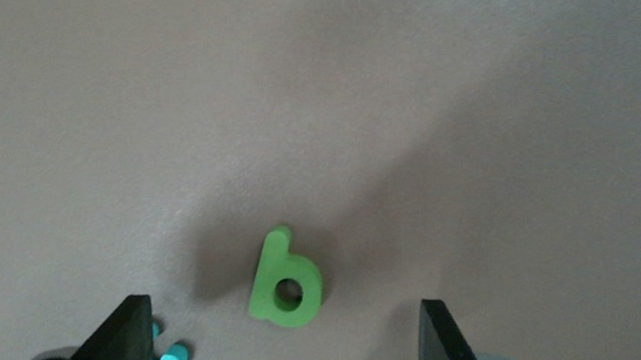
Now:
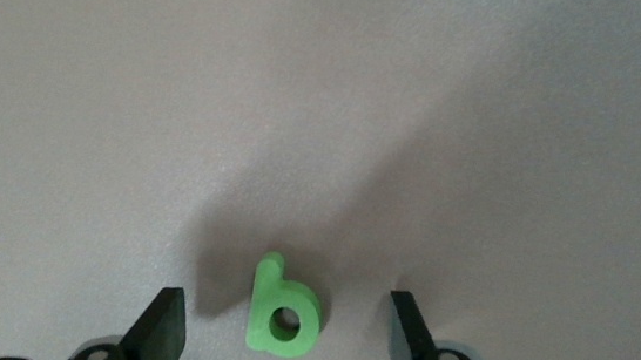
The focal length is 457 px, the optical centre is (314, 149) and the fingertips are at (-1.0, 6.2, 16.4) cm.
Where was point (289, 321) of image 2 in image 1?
[292, 292]
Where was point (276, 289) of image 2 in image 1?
[282, 261]
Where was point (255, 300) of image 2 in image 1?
[261, 270]
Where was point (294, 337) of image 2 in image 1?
[296, 307]
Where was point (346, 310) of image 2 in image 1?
[350, 285]
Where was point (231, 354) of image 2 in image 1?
[232, 322]
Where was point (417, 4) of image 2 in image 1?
out of view
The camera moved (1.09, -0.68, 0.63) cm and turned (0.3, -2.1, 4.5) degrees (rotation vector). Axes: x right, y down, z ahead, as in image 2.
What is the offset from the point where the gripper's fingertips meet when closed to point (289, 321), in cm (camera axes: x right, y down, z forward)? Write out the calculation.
Same point in image 1: (292, 292)
Lens distortion: small
With the camera's turn undone = (292, 292) rotated by (-0.3, 2.1, -4.5) degrees = (320, 295)
Disparity in x = 320 − 289 = 31 px
Pixels from centre = 320 − 314 = 6 px
Depth = (focal length × move right − pixels from centre × move ahead) / disparity = (457 × 1.09 − 6 × 0.63) / 31 = (498.13 − 3.78) / 31 = 494.35 / 31 = 15.9 cm
Right of the camera = (x − centre x) × depth / focal length = (289 − 314) × 15.9 / 457 = -0.9 cm
Down from the camera = (y − centre y) × depth / focal length = (321 − 149) × 15.9 / 457 = 6.0 cm
Offset = (right, down, depth) − fingertips = (-0.9, 6.0, 15.9) − (-1.0, 6.2, 16.4) = (0.1, -0.2, -0.5) cm
Between the fingers? yes
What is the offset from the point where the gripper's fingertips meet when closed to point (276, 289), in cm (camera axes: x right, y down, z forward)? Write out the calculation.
Same point in image 1: (282, 261)
Lens distortion: small
With the camera's turn undone = (282, 261) rotated by (-0.3, 2.1, -4.5) degrees = (308, 265)
Disparity in x = 308 − 276 = 32 px
Pixels from centre = 308 − 314 = -6 px
Depth = (focal length × move right − pixels from centre × move ahead) / disparity = (457 × 1.09 − (-6) × 0.63) / 32 = (498.13 − (-3.78)) / 32 = 501.91 / 32 = 15.7 cm
Right of the camera = (x − centre x) × depth / focal length = (276 − 314) × 15.7 / 457 = -1.3 cm
Down from the camera = (y − centre y) × depth / focal length = (289 − 149) × 15.7 / 457 = 4.8 cm
Offset = (right, down, depth) − fingertips = (-1.3, 4.8, 15.7) − (-1.0, 6.2, 16.4) = (-0.3, -1.4, -0.7) cm
Between the fingers? maybe
